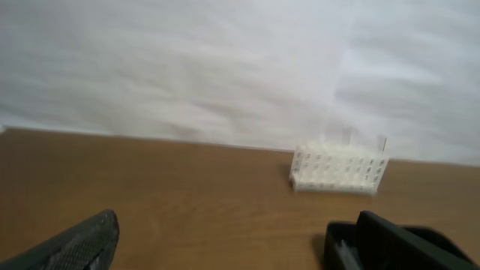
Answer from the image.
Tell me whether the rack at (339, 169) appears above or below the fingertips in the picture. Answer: above
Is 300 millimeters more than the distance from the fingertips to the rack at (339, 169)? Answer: no
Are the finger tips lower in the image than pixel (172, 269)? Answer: no
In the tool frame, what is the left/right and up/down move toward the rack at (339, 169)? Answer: 198 millimeters right; 200 millimeters down
